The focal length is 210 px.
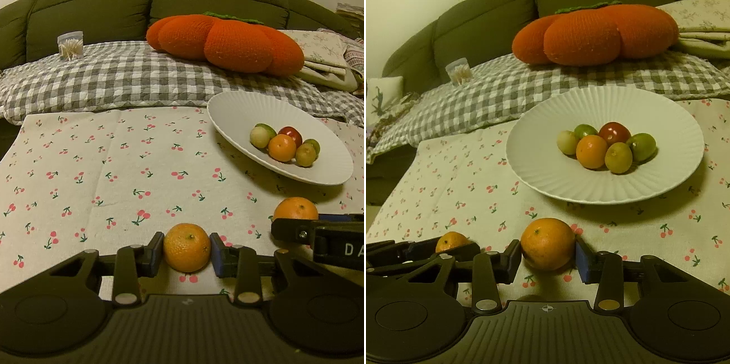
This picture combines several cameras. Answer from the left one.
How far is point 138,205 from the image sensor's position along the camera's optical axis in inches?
7.43

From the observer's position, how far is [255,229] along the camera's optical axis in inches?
6.77

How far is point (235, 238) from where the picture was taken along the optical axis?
16.7 cm

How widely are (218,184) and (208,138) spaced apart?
77 mm

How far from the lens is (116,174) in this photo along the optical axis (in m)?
0.215

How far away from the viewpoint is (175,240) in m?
0.135

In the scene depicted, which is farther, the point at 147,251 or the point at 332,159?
the point at 332,159

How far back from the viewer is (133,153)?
0.241 metres

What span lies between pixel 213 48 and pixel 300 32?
520 mm

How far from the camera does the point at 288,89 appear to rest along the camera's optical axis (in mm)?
359

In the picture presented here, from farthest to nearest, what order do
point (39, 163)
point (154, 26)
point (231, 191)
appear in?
point (154, 26), point (39, 163), point (231, 191)

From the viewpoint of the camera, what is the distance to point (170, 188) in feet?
0.676

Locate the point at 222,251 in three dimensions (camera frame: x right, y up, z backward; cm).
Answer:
(2.3, -3.9, -11.3)

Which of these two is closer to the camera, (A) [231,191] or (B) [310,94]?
(A) [231,191]

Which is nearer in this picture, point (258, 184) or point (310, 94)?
point (258, 184)

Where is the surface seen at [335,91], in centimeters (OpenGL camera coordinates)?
(46.1, 27.8, -45.9)

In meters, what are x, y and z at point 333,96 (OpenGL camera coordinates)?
(0.433, 0.250, -0.448)

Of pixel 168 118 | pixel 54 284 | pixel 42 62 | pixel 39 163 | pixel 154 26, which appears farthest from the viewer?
pixel 42 62

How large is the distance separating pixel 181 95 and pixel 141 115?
0.073 meters

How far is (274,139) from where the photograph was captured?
0.226 metres

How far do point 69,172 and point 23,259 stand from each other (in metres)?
0.111

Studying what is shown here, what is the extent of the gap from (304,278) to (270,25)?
93.9cm
